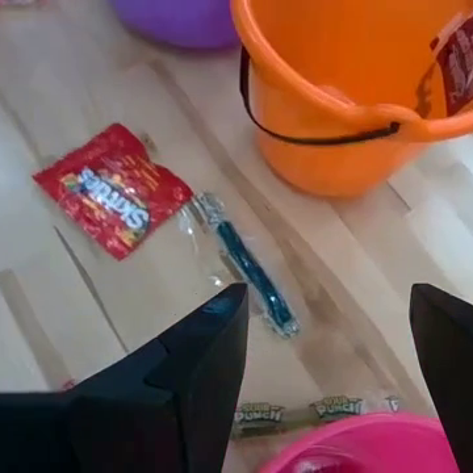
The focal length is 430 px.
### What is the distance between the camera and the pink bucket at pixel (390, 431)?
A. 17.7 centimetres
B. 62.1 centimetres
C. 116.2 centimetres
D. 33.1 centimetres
A

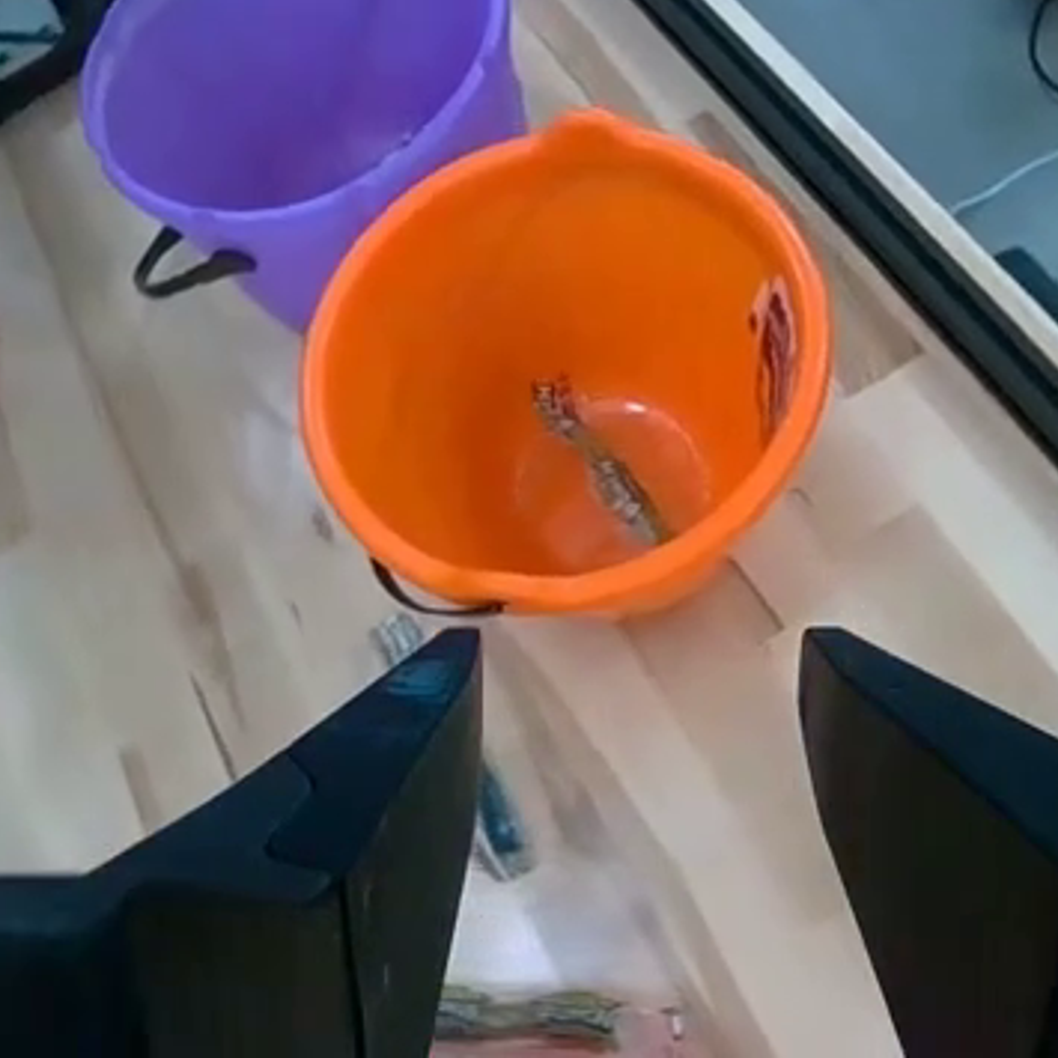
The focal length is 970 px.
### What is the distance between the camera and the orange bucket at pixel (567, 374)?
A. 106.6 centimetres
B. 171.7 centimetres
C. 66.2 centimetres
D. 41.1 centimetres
D

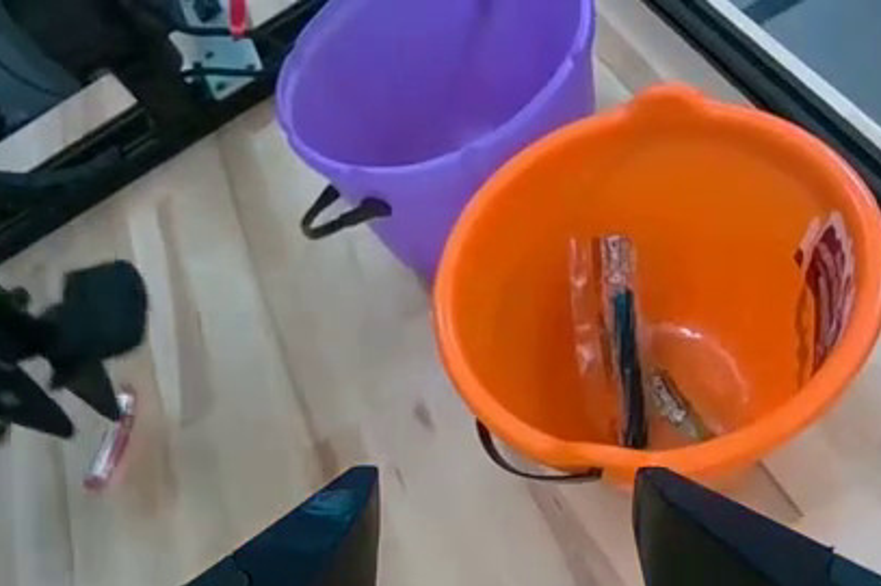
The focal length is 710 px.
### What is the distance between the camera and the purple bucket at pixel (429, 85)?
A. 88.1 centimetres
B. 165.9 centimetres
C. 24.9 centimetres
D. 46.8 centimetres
D

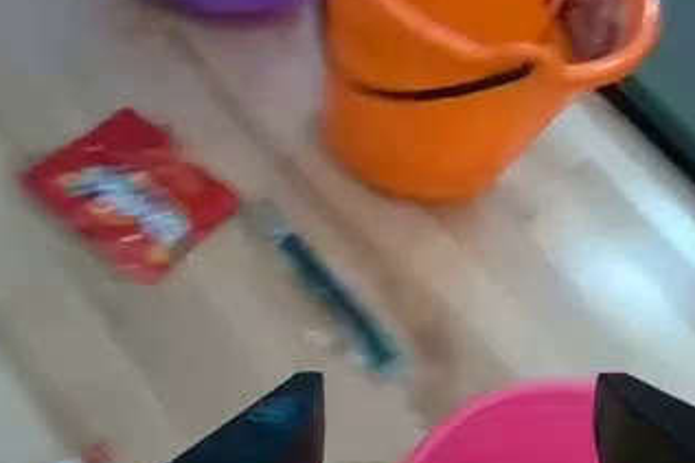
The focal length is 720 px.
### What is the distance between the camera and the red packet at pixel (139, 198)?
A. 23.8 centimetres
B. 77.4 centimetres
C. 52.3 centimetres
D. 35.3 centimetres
D

